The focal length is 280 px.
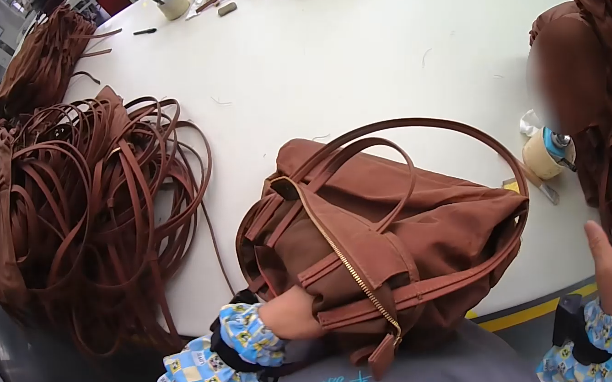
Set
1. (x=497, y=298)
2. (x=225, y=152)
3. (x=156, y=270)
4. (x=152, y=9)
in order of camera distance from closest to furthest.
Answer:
1. (x=497, y=298)
2. (x=156, y=270)
3. (x=225, y=152)
4. (x=152, y=9)

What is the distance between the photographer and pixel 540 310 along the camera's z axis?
1.166ft

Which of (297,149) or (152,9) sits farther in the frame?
(152,9)

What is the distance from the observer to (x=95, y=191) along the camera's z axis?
0.429 meters

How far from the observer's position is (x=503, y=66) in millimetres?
477

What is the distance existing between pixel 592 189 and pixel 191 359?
0.714 metres

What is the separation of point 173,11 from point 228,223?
0.723 meters

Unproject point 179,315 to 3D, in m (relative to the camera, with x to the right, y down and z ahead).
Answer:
(-0.257, 0.247, 0.482)

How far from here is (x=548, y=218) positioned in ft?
1.255

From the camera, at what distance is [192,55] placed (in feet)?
2.224

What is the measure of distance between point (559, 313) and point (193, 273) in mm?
593

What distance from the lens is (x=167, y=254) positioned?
499 mm

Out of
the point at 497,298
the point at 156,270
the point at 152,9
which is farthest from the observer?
the point at 152,9

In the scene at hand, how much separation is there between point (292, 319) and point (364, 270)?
0.262 feet

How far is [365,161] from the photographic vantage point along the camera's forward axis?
0.407m

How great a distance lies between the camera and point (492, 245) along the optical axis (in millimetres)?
216

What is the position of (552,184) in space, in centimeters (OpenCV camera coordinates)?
(47.7, -1.3, 39.1)

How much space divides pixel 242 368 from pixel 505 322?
0.448 m

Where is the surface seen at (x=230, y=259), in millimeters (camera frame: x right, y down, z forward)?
(-141, 126, 498)

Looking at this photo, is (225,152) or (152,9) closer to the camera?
(225,152)

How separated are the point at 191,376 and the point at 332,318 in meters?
0.154

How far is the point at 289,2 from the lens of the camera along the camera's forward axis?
2.092 ft

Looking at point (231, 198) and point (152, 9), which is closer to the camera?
point (231, 198)
